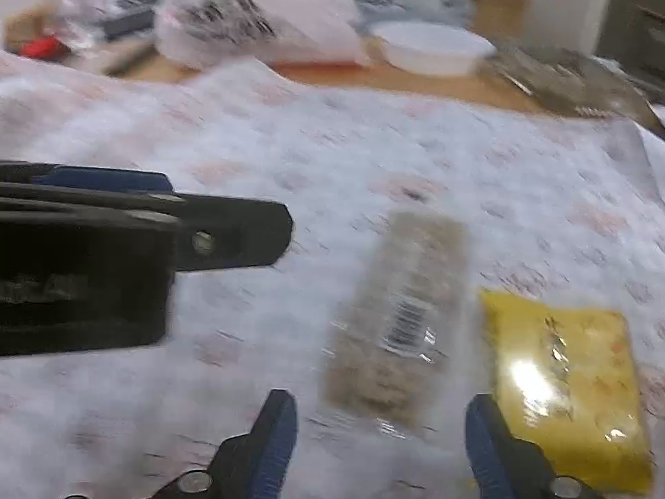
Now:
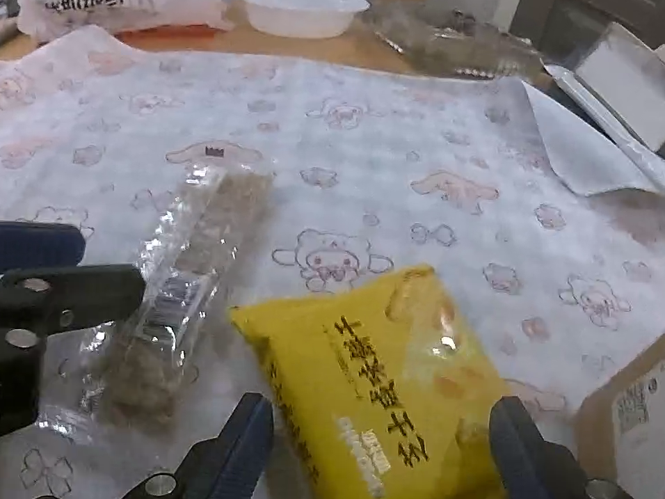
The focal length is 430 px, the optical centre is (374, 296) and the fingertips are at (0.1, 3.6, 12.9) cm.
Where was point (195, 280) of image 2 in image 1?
[422, 305]
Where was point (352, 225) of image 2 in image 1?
[531, 249]
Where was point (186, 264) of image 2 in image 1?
[414, 289]
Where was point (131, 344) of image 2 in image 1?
[373, 353]
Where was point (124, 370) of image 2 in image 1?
[367, 373]
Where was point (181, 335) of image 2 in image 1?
[419, 349]
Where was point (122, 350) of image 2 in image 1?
[364, 357]
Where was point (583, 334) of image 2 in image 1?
out of view
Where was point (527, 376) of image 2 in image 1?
[661, 363]
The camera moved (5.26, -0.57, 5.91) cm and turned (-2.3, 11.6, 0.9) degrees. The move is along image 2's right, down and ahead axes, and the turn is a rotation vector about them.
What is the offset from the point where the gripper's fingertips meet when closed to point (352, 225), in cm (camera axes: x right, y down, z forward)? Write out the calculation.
In image 1: (531, 249)
Lens distortion: too large to triangulate
Depth ≈ 19.6 cm
Right of the camera = (x - centre x) * depth / focal length = (352 - 374) * 19.6 / 430 = -1.0 cm
Down from the camera = (y - centre y) * depth / focal length = (225 - 296) * 19.6 / 430 = -3.2 cm
Offset = (right, down, depth) - fingertips = (-1.0, -3.2, 19.6) - (0.1, 3.6, 12.9) = (-1.1, -6.8, 6.7) cm
Between the fingers? no
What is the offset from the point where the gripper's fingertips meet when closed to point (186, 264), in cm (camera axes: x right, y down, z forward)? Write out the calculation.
In image 1: (414, 289)
Lens distortion: too large to triangulate
Depth ≈ 15.0 cm
Right of the camera ≈ -7.1 cm
Down from the camera ≈ -1.2 cm
Offset = (right, down, depth) - fingertips = (-7.1, -1.2, 15.0) - (0.1, 3.6, 12.9) = (-7.2, -4.8, 2.1) cm
Between the fingers? no
